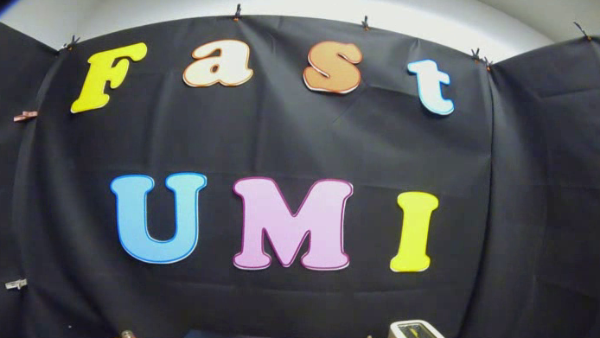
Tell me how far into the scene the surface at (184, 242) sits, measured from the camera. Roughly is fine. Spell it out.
Thirty-three inches.

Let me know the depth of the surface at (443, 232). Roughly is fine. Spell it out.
Thirty-six inches.

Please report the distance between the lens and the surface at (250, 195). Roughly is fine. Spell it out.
Thirty-four inches.

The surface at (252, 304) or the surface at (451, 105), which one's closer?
The surface at (252, 304).

